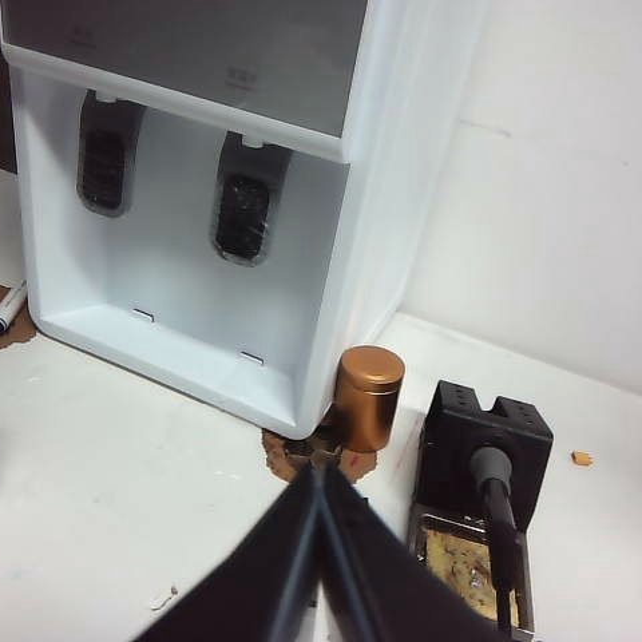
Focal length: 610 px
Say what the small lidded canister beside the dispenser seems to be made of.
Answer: Metal
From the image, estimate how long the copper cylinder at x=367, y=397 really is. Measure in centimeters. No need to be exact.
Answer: 8
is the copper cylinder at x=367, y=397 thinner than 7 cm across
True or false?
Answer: true
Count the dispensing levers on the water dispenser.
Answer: Two
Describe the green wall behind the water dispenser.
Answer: The wall is white, not green.
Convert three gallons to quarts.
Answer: 12 quarts
